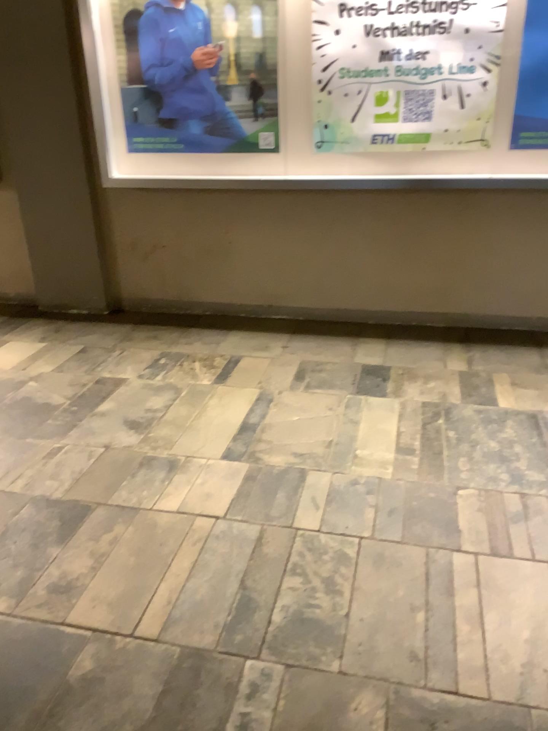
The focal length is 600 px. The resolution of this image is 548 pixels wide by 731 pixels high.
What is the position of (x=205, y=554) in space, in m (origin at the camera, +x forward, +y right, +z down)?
(1.67, -0.19, 0.55)

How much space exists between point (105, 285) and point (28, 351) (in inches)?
27.4

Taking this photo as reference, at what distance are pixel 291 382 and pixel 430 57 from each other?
5.30 feet

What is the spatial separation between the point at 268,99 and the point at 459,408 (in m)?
1.76

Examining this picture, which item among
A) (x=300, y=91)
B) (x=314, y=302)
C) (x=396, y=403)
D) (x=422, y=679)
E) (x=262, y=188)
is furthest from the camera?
(x=314, y=302)

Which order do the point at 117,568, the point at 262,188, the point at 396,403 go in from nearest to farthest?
the point at 117,568
the point at 396,403
the point at 262,188

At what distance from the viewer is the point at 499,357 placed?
9.40 feet

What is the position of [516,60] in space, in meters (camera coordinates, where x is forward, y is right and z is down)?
(2.67, 1.08, -1.32)

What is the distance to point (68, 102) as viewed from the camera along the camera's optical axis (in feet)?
10.5

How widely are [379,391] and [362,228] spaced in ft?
3.34

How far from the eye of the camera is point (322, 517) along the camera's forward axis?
1808 millimetres

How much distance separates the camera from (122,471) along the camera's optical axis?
2.06 m

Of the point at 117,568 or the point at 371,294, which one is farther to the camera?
the point at 371,294

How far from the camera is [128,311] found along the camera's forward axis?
12.0 feet

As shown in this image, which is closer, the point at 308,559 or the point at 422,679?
the point at 422,679

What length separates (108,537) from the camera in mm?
1746

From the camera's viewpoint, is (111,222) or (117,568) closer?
(117,568)

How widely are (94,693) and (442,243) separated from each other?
2.57 meters

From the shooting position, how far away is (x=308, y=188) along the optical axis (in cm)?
312

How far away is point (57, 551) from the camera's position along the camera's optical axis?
170 centimetres

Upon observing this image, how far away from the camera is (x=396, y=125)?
9.48 feet

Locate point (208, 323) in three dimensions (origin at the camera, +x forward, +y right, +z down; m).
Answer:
(3.43, -0.37, -0.20)

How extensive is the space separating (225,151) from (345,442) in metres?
1.75
